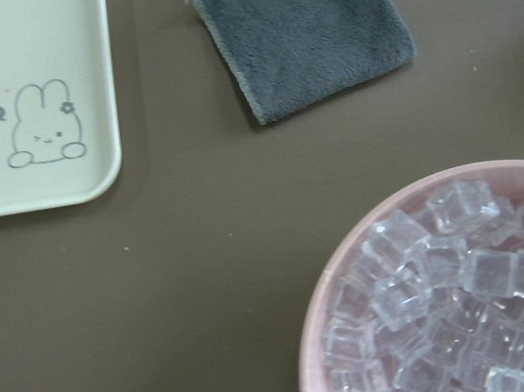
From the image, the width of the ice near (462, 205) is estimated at 0.03m.
